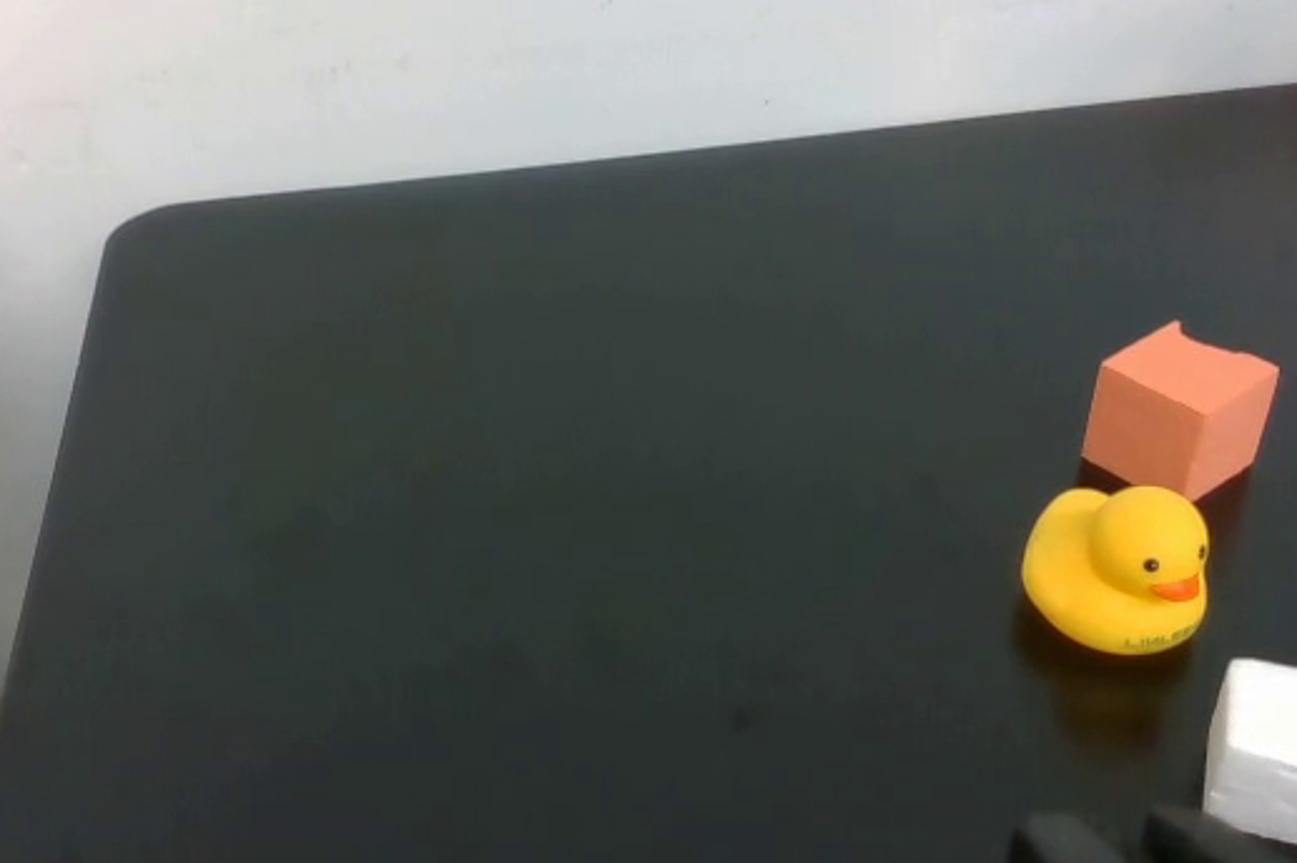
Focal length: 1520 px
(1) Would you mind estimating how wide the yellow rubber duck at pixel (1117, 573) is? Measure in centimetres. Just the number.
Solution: 4.9
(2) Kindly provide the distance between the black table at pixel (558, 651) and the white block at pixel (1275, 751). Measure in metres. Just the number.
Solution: 0.187
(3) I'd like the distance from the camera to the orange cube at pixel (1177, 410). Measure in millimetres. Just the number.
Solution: 461
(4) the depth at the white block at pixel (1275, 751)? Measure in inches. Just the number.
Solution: 14.5
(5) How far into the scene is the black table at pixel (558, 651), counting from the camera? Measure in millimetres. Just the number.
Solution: 444
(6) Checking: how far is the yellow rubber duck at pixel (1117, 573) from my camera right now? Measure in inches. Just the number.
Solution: 16.4
